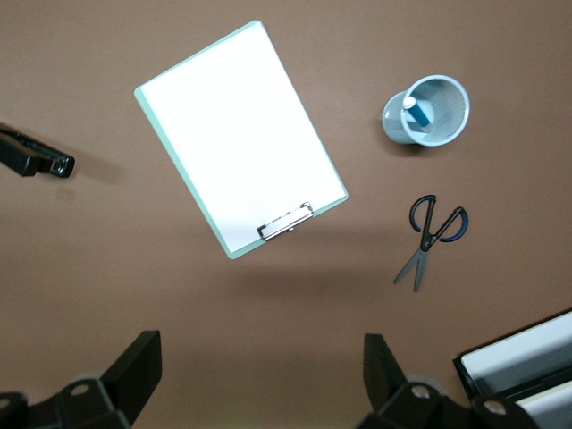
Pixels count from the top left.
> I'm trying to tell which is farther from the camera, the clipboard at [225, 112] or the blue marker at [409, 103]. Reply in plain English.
the clipboard
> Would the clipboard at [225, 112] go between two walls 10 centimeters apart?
no
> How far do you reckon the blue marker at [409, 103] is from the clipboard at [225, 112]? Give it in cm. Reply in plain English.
Roughly 27.3 centimeters.
